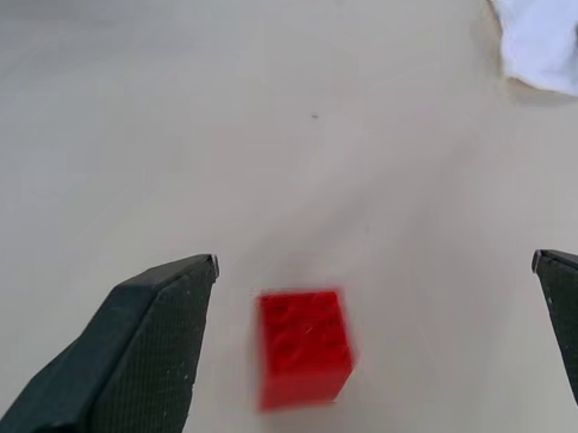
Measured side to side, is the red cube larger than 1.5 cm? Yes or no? yes
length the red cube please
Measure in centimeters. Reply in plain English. It measures roughly 4.5 cm.
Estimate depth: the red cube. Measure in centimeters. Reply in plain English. Roughly 16.4 cm from the viewpoint.
